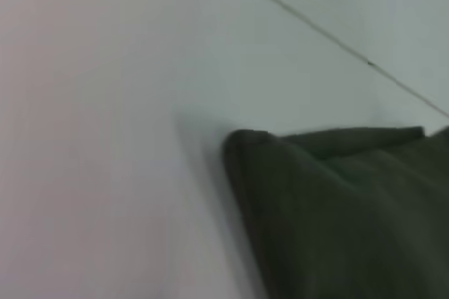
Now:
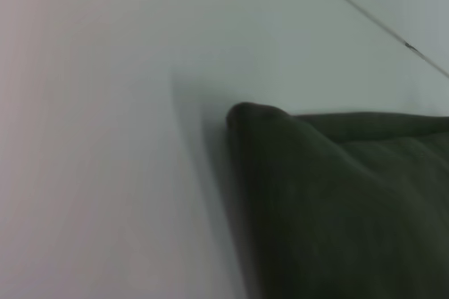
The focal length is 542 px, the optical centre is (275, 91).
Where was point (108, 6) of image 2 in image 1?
[115, 53]
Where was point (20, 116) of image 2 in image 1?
[56, 156]
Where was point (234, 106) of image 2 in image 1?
[230, 134]
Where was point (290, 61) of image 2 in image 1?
[269, 86]
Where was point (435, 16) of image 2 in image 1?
[391, 32]
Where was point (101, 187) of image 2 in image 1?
[125, 212]
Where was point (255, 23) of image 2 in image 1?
[237, 55]
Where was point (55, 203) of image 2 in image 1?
[91, 228]
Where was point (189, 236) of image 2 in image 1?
[200, 249]
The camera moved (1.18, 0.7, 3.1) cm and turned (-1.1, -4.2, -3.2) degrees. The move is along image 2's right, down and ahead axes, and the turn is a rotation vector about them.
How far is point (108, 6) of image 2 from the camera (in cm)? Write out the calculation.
Same point in image 1: (115, 53)
Lens distortion: small
With the camera's turn undone = (115, 53) rotated by (1.1, 4.2, 3.2) degrees = (160, 36)
Shift in x = 160 − 108 = 52 px
Pixels from centre = 160 − 275 = -115 px
Depth = (focal length × move right − pixels from centre × move ahead) / shift = (542 × 1.18 − (-115) × 3.1) / 52 = (639.56 − (-356.5)) / 52 = 996.06 / 52 = 19.2 cm
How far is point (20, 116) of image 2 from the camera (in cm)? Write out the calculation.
Same point in image 1: (56, 156)
Lens distortion: small
With the camera's turn undone = (56, 156) rotated by (1.1, 4.2, 3.2) degrees = (98, 133)
Shift in x = 98 − 20 = 78 px
Pixels from centre = 98 − 275 = -177 px
Depth = (focal length × move right − pixels from centre × move ahead) / shift = (542 × 1.18 − (-177) × 3.1) / 78 = (639.56 − (-548.7)) / 78 = 1188.26 / 78 = 15.2 cm
